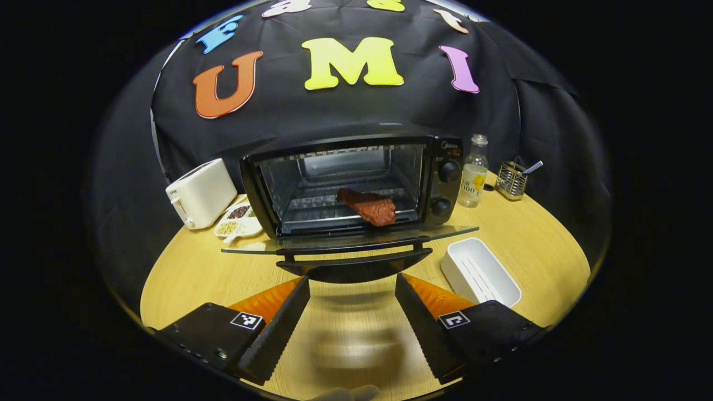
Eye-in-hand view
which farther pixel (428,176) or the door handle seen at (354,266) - pixel (428,176)
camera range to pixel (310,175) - 43 cm
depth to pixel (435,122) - 52 cm
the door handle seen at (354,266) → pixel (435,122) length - 61 cm
